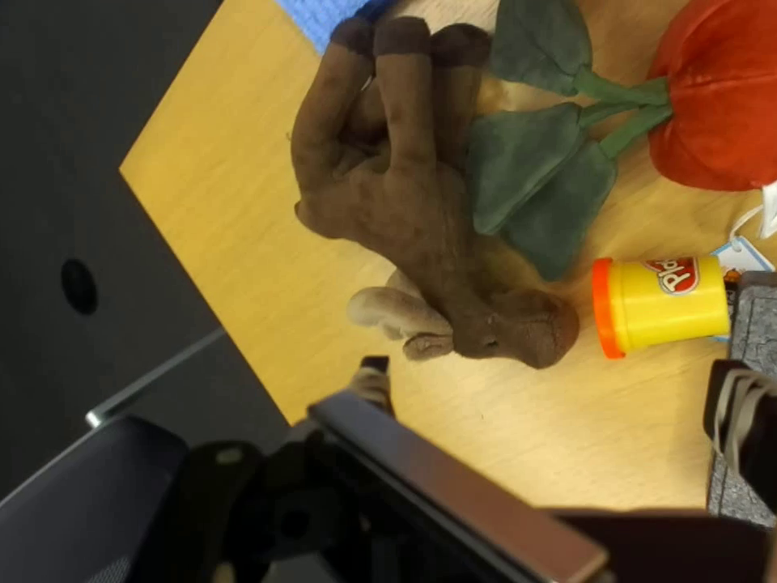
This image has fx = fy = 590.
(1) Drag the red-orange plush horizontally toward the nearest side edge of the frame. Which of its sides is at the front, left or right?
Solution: right
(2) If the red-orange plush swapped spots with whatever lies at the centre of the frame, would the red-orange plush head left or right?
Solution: left
